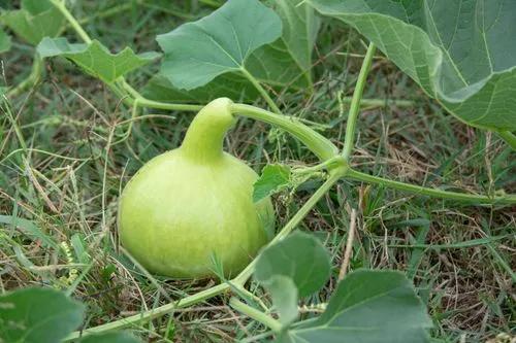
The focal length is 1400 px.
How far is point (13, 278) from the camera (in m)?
1.564
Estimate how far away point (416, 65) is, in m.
1.464
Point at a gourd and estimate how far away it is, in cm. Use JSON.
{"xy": [196, 205], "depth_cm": 151.9}
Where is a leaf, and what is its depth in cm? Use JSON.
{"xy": [96, 58], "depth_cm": 170.2}
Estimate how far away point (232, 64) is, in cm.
167.9
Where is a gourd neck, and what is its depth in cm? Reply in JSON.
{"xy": [208, 132], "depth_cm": 154.7}
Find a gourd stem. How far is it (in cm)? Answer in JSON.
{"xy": [357, 103], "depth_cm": 160.3}
